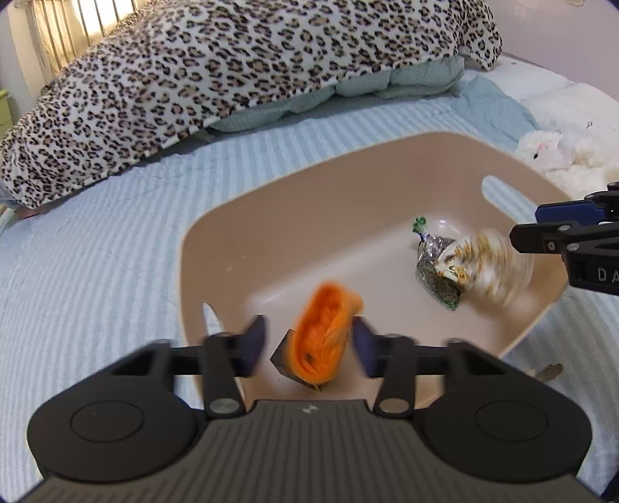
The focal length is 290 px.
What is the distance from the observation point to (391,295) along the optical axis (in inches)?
10.52

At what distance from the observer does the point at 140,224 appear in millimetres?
397

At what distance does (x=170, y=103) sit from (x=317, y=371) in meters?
0.563

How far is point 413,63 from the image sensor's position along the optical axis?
1.679ft

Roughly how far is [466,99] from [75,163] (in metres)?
0.947

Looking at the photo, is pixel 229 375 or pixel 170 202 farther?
pixel 170 202

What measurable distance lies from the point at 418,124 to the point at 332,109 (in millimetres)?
206

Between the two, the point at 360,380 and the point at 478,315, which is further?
the point at 478,315

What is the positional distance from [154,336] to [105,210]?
13.68 inches

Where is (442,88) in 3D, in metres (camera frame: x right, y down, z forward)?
(0.343, -0.428, 0.609)

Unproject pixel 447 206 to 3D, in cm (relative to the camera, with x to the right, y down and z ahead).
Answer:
(15.9, -5.3, 30.5)

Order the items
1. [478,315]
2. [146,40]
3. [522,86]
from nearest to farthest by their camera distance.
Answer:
[478,315], [146,40], [522,86]

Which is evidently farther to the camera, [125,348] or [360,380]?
[125,348]

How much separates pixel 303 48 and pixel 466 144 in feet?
1.307

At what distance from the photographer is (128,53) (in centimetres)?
41.0

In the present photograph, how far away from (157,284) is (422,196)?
32.1 centimetres

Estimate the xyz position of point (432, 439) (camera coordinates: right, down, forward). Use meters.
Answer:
(0.025, 0.038, 0.046)

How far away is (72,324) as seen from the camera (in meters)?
0.270

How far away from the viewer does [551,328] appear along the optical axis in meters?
0.204

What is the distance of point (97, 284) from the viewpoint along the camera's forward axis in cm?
31.3

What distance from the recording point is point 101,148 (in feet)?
1.570

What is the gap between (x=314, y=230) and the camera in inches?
10.75

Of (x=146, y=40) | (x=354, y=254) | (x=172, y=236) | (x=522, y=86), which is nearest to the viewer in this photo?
(x=354, y=254)
